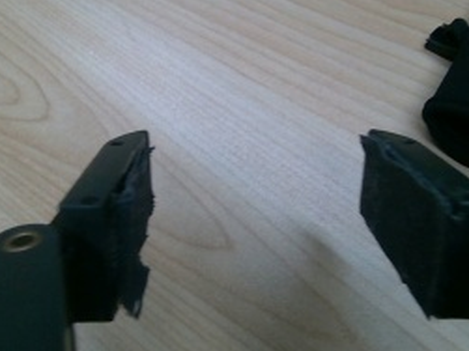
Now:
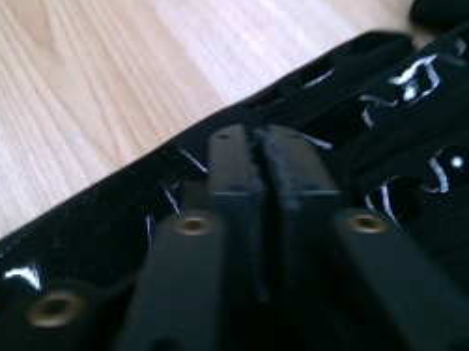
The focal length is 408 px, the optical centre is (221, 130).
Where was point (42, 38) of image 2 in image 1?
out of view
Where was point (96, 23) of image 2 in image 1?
out of view
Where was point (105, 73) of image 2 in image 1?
out of view
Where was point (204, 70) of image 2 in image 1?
out of view
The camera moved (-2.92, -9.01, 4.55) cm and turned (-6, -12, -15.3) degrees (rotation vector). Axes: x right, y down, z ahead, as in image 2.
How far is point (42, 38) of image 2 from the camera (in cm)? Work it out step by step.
In image 1: out of view, so can't triangulate
Depth by eye ≈ 14.6 cm
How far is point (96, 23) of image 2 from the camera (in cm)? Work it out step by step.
In image 1: out of view, so can't triangulate
Depth by eye ≈ 14.7 cm
